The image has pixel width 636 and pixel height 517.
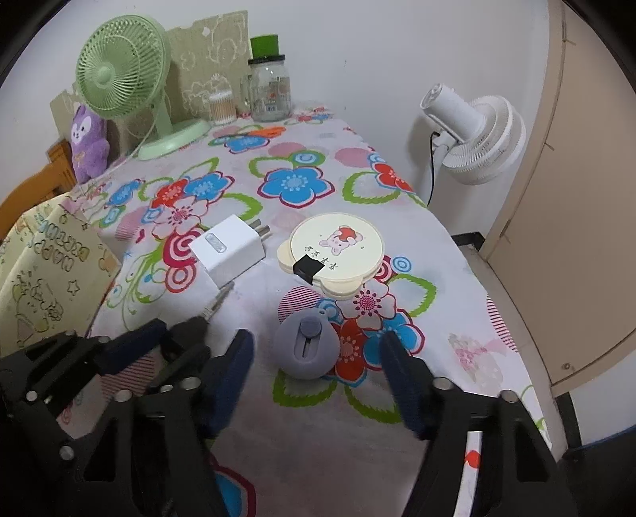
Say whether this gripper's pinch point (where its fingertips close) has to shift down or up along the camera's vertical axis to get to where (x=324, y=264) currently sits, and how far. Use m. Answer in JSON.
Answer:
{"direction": "up", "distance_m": 0.042}

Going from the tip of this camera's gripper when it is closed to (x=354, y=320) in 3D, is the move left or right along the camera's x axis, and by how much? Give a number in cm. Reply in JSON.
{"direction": "right", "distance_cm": 2.3}

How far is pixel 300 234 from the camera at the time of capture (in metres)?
0.190

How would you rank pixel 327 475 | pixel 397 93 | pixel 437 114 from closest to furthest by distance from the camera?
pixel 327 475 < pixel 437 114 < pixel 397 93

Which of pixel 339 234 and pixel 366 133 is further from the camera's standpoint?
pixel 366 133

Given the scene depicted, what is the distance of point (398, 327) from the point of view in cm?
14.8

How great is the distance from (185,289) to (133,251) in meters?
0.098

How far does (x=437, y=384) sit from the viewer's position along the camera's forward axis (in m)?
0.072

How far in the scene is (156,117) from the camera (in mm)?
346

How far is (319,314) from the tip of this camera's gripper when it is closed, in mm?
20

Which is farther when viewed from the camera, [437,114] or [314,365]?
[437,114]

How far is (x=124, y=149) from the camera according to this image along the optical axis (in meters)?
0.444

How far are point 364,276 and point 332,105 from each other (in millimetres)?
563

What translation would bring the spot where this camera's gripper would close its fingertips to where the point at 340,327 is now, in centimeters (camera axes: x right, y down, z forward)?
(1.4, -0.2, 1.9)

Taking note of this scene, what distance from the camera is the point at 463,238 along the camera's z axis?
1098 millimetres

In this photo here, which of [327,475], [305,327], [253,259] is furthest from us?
[253,259]

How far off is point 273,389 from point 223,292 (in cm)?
7.9

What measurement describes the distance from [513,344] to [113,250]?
15.15 inches

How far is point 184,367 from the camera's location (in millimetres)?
108

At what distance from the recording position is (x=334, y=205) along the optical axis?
22.5 cm

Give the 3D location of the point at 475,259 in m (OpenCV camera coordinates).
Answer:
(0.854, -0.067, 1.108)

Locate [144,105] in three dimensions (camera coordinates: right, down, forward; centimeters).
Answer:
(-30.0, -29.2, 27.3)

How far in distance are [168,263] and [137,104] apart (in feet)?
1.124

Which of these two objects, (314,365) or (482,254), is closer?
(314,365)

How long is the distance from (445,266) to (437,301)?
0.037 m

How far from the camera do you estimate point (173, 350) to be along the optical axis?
13.1 cm

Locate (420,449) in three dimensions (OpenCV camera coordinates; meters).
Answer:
(0.057, 0.097, 0.099)
